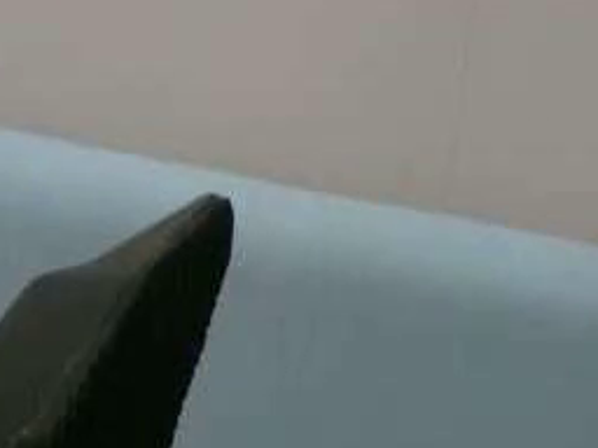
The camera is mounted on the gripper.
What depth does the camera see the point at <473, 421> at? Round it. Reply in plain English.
The camera is 66 cm from the point at <473, 421>.

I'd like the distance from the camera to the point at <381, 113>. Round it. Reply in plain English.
I'd say 77 cm.

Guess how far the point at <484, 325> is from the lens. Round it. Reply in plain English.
About 65 cm.

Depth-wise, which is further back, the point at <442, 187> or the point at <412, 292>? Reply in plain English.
The point at <442, 187>.

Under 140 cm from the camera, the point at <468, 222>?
yes

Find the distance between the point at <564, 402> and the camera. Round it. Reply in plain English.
Close to 65 cm.

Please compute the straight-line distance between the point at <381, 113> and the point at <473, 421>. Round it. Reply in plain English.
I'd say 26 cm.

